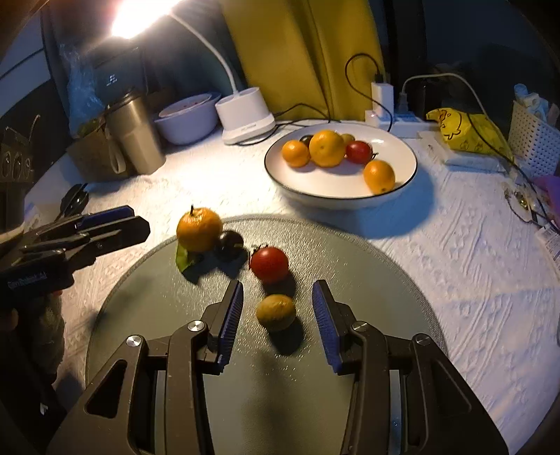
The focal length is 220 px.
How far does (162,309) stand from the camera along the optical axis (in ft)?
0.53

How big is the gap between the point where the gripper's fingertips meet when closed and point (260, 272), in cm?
2.7

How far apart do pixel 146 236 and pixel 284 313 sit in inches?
4.17

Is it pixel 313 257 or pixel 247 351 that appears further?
pixel 313 257

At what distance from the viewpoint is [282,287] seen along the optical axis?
0.16 m

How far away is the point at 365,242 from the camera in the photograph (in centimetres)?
17.3

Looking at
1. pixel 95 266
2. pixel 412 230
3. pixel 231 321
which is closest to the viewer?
pixel 231 321

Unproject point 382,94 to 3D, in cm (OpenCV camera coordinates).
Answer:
(16.5, -21.2, 26.3)

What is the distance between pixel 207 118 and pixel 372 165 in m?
0.33

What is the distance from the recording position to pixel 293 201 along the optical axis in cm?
22.9

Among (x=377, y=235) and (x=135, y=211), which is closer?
(x=377, y=235)

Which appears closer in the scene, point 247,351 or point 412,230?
point 247,351

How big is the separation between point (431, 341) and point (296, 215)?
0.555 feet

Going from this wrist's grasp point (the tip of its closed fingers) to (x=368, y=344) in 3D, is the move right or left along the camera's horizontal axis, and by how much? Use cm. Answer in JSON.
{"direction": "right", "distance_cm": 3.2}

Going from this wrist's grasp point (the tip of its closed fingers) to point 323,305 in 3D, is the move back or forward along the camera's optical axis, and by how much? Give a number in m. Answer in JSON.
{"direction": "back", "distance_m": 0.031}

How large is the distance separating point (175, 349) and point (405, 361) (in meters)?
0.09

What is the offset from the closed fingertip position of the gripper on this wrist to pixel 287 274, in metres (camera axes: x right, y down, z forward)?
(0.006, -0.001, 0.037)

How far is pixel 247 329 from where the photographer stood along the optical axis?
14.1cm

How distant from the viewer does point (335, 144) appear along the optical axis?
0.716 feet

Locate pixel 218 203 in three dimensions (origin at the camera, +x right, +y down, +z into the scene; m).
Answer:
(-0.070, -0.030, 0.250)

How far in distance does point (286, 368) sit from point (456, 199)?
242 mm

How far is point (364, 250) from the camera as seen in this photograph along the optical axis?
168 mm

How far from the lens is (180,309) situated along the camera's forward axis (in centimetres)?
15.9

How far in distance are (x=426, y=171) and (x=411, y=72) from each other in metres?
0.24

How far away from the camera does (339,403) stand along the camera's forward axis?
9.5 cm

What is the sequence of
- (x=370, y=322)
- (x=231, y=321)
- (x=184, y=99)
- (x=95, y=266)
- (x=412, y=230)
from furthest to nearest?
1. (x=184, y=99)
2. (x=95, y=266)
3. (x=412, y=230)
4. (x=370, y=322)
5. (x=231, y=321)

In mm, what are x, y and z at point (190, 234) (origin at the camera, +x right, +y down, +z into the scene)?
(-75, 5, 175)
